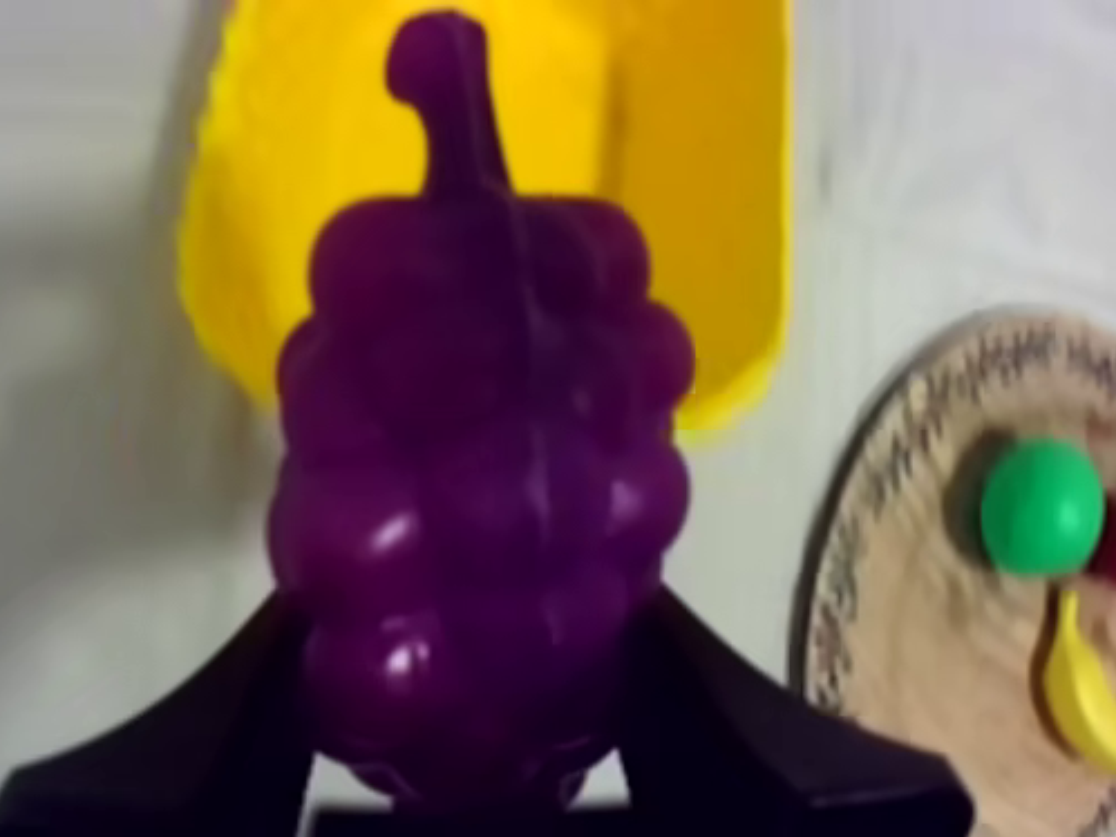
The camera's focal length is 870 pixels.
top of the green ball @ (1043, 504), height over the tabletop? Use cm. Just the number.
6.4
